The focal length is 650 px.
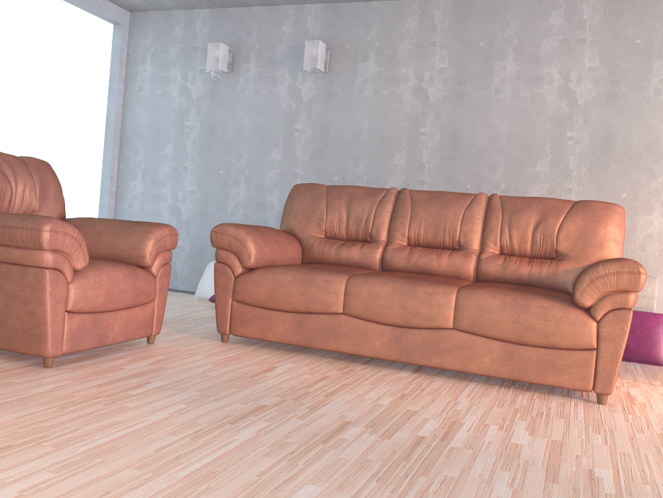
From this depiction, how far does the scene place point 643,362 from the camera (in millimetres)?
4047

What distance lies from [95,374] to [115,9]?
4.12 meters

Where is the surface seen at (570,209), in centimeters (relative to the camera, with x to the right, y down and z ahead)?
(135, -22, 365)

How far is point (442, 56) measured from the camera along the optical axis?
4.86 meters

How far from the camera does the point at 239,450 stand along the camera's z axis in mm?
1933

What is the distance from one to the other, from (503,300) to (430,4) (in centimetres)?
281

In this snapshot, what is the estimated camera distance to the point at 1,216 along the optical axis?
2656 mm

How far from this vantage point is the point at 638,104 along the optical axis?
4386 mm

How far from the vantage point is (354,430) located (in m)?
2.21

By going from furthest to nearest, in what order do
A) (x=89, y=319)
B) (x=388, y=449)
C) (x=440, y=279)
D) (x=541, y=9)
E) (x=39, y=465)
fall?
(x=541, y=9) → (x=440, y=279) → (x=89, y=319) → (x=388, y=449) → (x=39, y=465)

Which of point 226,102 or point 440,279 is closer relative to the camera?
point 440,279

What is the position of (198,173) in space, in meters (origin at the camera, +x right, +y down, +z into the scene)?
(-1.15, -0.66, 5.62)

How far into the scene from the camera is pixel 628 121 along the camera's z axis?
14.5ft

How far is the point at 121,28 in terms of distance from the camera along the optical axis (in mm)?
5798

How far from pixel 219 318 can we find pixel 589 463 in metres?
2.07

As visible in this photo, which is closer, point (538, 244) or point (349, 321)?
point (349, 321)

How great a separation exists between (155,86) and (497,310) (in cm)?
403

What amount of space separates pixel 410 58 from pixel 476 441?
3465 mm

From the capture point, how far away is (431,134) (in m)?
4.89

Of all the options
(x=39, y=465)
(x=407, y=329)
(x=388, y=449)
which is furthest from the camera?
(x=407, y=329)

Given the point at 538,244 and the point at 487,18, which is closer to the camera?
the point at 538,244

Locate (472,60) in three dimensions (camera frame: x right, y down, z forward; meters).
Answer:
(1.04, -1.40, 4.78)

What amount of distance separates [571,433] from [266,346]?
1.70 m
